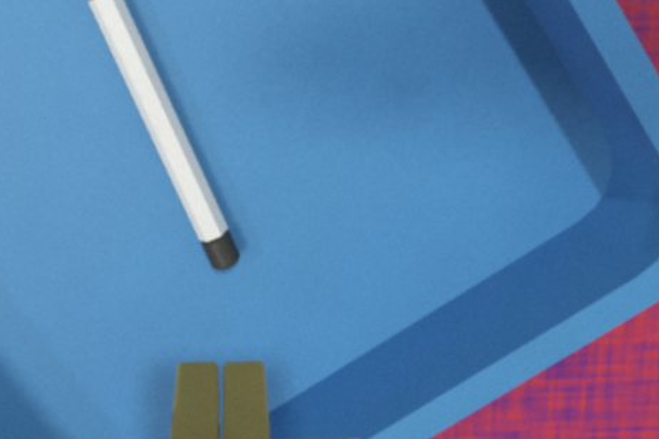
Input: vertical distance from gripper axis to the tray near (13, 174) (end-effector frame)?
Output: 0.005 meters up
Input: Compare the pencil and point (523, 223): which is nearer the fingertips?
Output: the pencil
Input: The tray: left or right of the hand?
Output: left
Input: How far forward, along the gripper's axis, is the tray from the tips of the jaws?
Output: 0.100 meters
